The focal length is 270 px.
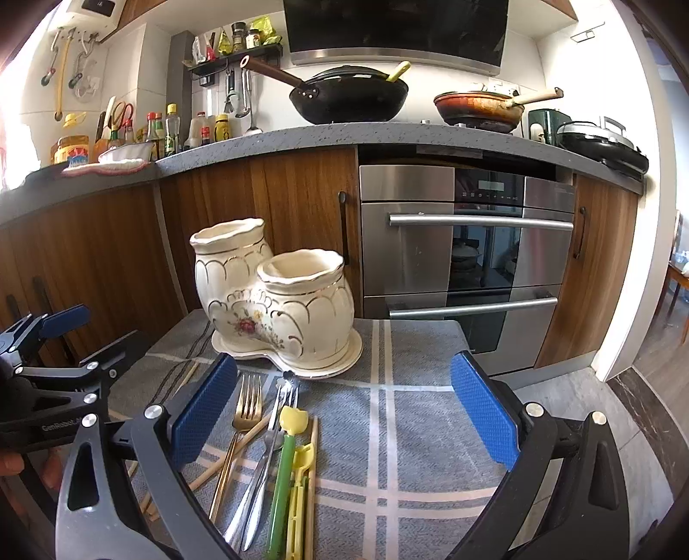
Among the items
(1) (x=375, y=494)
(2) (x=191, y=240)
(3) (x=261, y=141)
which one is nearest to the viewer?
(1) (x=375, y=494)

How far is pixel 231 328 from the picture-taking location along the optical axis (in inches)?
10.03

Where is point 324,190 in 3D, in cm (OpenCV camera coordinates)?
(-3.4, -18.2, 50.2)

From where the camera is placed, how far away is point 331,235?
0.539 metres

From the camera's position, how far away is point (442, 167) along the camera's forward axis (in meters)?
0.478

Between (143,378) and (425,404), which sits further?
(143,378)

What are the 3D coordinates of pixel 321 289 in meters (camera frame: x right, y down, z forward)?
(-0.017, 0.006, 0.219)

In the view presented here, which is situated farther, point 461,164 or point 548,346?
point 548,346

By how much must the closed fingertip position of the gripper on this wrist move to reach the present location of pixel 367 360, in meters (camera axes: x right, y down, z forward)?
(0.028, 0.050, 0.156)

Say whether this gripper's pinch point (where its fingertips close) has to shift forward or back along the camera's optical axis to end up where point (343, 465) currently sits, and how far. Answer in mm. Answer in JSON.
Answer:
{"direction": "forward", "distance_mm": 40}

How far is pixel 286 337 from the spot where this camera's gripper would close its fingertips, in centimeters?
10.8

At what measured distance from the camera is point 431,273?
57.1 cm

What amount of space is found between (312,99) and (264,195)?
31.9cm

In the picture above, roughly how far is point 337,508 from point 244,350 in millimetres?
195

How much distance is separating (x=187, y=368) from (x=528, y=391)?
39.90 inches

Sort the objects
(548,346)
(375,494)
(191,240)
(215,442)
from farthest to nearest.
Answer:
(548,346) > (191,240) > (215,442) > (375,494)

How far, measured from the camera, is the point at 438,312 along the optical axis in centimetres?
56.5

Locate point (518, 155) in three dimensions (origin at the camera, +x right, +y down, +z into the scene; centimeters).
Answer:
(37.7, -26.9, 42.3)

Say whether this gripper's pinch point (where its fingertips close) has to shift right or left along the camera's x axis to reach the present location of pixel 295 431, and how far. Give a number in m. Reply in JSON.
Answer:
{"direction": "left", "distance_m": 0.039}

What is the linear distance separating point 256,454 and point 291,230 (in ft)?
1.440

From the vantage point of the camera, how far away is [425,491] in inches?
5.45

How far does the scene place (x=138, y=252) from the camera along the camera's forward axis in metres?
0.446

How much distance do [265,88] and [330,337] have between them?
108.8 centimetres

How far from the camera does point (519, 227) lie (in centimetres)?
47.7

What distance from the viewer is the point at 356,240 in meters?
0.541

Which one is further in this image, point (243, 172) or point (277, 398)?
point (243, 172)

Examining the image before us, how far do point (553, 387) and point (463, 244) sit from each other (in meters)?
0.730
